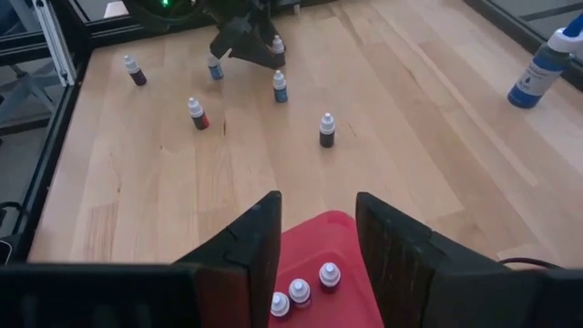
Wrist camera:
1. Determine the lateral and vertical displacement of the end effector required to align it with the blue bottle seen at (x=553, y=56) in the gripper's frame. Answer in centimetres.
right by 28.6, then up by 5.3
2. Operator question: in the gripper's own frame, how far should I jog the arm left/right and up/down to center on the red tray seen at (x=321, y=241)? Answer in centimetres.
right by 1.7, then down by 11.0
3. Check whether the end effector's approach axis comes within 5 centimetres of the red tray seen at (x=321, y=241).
no
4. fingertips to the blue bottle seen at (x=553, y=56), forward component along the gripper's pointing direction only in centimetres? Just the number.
25.9
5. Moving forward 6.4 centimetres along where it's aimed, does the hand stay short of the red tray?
yes
